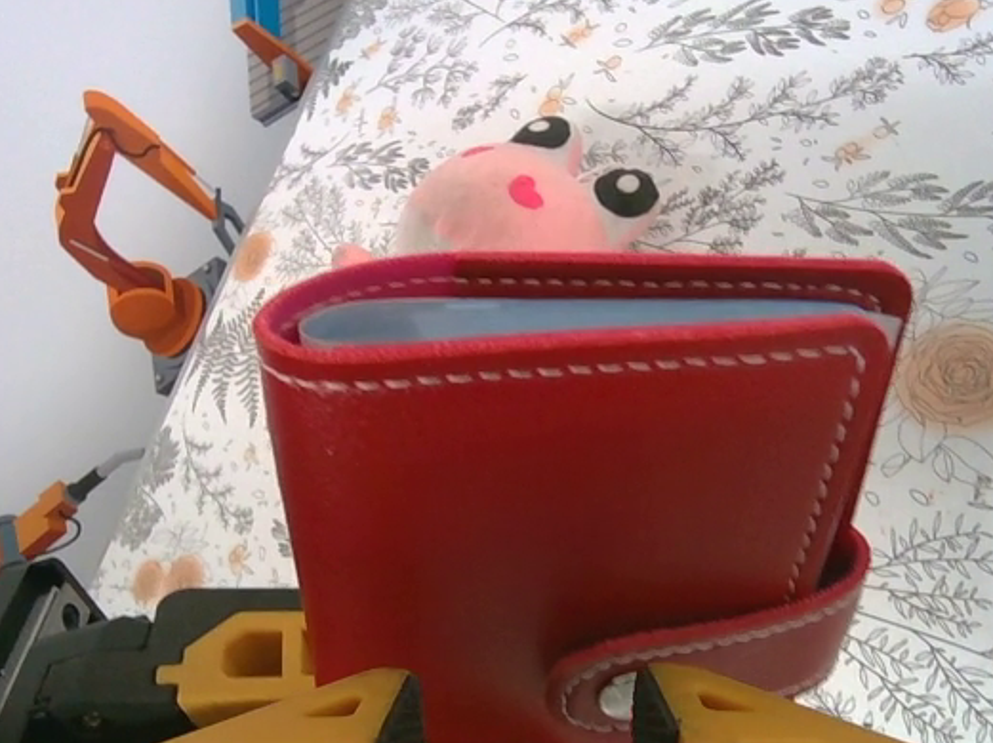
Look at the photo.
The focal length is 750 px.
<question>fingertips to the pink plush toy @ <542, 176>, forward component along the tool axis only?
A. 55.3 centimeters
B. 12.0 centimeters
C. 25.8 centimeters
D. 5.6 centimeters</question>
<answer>C</answer>
